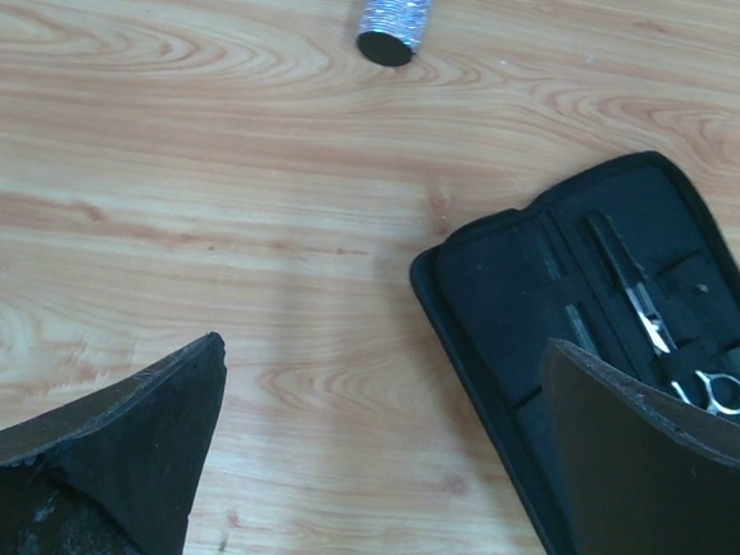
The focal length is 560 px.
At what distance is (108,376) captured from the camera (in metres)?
0.321

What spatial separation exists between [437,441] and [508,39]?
275mm

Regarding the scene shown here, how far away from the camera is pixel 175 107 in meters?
0.351

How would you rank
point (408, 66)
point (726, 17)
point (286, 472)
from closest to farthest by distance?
point (286, 472), point (408, 66), point (726, 17)

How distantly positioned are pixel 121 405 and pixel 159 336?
246 mm

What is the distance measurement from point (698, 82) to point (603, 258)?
0.161 m

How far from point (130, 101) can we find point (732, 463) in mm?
366

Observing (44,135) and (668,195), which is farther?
(668,195)

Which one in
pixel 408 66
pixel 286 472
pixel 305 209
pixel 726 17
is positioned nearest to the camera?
pixel 286 472

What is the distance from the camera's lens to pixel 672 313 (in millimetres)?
350

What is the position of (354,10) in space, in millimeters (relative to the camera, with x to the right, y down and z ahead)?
(-10, -179, 373)

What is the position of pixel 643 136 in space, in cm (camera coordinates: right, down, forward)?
(19.1, -9.9, 38.1)

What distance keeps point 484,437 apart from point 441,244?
0.122 m

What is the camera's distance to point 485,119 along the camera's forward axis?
37.0cm

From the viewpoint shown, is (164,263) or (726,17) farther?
(726,17)

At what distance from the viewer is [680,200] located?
1.189 feet

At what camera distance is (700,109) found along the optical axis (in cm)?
38.9

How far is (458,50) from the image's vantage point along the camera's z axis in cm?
37.7

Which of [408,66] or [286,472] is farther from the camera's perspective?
[408,66]

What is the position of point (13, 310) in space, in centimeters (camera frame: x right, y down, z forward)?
(-20.4, 1.9, 32.2)

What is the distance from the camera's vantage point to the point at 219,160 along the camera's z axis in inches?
13.70

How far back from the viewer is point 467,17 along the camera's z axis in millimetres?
381

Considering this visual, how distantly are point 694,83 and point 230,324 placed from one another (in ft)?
1.196
